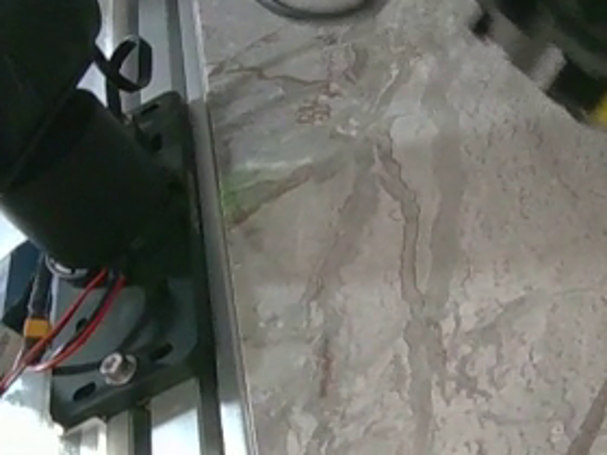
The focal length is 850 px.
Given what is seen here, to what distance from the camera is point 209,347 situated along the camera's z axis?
1.113ft

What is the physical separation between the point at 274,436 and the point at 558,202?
13.1 centimetres

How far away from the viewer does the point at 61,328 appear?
37.4 centimetres

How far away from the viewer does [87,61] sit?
1.136 ft

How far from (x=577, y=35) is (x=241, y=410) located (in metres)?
0.20

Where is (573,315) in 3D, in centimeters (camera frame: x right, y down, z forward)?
(8.7, 2.8, 26.3)

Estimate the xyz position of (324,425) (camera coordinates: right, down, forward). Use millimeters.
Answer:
(7, 67, 286)

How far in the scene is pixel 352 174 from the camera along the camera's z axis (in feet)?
1.22

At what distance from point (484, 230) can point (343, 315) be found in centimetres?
6.1

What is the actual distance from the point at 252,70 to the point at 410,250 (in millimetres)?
190

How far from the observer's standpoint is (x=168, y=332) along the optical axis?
0.34m

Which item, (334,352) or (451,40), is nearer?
(334,352)

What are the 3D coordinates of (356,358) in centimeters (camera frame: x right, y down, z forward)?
(1.9, 4.6, 29.9)

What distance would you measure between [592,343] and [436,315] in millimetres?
60

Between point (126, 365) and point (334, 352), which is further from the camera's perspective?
point (126, 365)

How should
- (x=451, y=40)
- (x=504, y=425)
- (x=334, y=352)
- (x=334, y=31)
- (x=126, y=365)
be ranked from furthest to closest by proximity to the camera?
(x=334, y=31)
(x=451, y=40)
(x=126, y=365)
(x=334, y=352)
(x=504, y=425)

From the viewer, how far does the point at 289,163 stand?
0.40 metres

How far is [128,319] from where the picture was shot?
14.31 inches

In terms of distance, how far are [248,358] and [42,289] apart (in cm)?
13.9

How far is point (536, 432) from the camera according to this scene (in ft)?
0.80

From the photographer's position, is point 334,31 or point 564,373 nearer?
point 564,373

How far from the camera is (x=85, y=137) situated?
14.15 inches

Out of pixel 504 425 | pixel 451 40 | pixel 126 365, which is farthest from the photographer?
pixel 451 40
